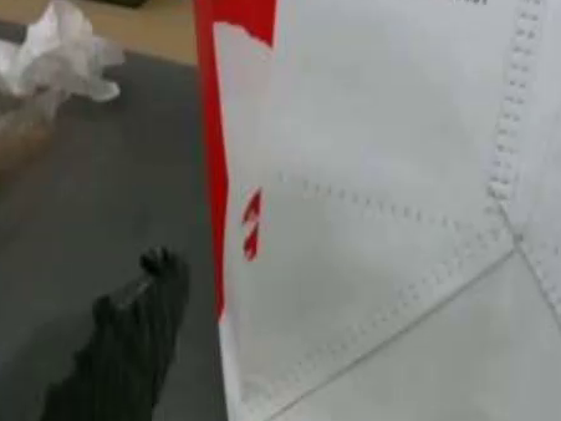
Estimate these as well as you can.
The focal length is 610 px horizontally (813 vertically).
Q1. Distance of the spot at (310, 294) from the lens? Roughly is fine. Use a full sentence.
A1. The image puts the spot at (310, 294) at a depth of 244 millimetres.

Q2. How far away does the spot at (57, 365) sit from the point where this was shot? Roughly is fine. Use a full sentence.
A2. The z-distance from the camera to the spot at (57, 365) is 91 millimetres.

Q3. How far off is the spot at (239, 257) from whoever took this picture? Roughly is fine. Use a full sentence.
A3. From the viewpoint of this photo, the spot at (239, 257) is 253 millimetres away.

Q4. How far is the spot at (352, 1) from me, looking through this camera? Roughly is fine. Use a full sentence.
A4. The spot at (352, 1) sits 218 millimetres from the camera.

